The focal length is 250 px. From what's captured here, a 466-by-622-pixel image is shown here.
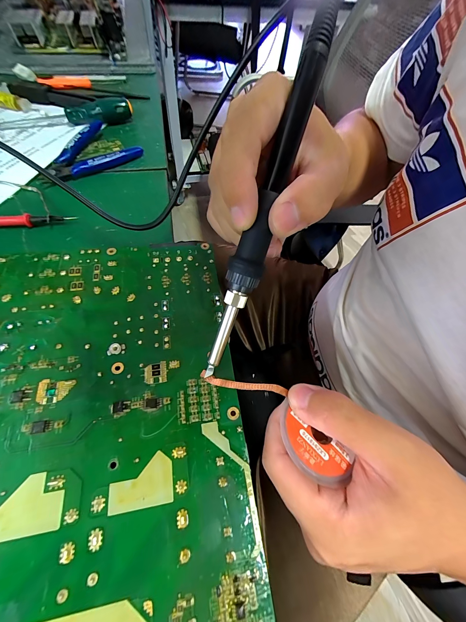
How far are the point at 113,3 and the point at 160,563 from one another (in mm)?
884

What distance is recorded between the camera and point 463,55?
17.7 centimetres

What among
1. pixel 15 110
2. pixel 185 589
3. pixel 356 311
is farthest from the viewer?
pixel 15 110

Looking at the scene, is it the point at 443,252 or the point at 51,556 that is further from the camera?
the point at 443,252

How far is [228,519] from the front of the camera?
0.13 m

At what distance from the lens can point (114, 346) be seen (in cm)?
16.4

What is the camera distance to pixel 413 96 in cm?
23.1

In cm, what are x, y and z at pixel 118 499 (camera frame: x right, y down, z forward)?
(-5.9, 9.8, 12.7)

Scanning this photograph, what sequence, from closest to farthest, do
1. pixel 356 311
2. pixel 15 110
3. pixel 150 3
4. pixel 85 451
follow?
pixel 85 451
pixel 356 311
pixel 15 110
pixel 150 3

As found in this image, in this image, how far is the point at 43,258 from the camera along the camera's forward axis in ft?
0.64

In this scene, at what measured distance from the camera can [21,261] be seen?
0.629 ft

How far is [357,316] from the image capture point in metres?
0.28

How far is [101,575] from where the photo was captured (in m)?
0.11

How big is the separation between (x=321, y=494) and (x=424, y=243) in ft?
0.68

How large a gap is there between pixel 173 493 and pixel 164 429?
3.2cm

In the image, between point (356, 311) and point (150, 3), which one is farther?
point (150, 3)

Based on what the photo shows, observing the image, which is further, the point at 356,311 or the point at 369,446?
the point at 356,311

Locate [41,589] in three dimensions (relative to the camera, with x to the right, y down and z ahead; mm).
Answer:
(-86, 126, 111)

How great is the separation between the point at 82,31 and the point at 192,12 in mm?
602

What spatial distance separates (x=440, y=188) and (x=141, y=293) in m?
0.25

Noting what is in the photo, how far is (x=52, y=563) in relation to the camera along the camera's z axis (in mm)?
115

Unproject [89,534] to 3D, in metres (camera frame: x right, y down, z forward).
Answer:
(-0.070, 0.110, 0.120)

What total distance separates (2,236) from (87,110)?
0.712 ft
